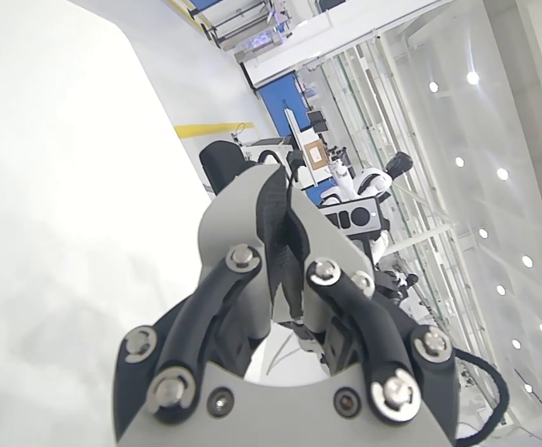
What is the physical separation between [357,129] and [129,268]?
570.1cm

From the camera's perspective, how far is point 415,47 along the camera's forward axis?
4.534m

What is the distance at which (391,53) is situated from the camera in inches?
181.49

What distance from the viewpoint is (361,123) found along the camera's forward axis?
537.5 cm

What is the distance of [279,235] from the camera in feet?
0.388

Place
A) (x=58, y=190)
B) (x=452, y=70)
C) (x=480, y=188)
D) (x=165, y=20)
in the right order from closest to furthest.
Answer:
(x=58, y=190), (x=165, y=20), (x=452, y=70), (x=480, y=188)

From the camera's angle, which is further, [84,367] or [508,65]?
[508,65]

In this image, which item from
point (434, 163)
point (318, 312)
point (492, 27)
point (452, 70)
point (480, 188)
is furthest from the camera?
point (434, 163)

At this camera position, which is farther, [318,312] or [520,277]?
[520,277]

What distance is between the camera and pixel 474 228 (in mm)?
5079

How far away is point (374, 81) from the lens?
5.007 metres

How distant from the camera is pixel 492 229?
468.4cm

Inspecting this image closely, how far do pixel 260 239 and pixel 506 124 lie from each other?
4.900m

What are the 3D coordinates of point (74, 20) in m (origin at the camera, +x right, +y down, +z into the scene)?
(-0.253, -0.257, 0.356)

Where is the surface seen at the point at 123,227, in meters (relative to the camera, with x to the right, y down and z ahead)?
(-0.155, 0.004, 0.324)

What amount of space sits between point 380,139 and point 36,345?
577.6 centimetres

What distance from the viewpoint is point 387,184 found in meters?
2.398

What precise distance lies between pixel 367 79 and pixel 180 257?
560.3cm

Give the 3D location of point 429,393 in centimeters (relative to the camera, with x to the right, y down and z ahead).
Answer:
(3.4, 3.6, 6.5)

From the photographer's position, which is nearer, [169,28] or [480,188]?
[169,28]

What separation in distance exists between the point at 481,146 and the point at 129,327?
527.2 centimetres

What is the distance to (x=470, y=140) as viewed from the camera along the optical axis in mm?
4358

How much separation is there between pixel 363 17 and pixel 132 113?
13.621 ft
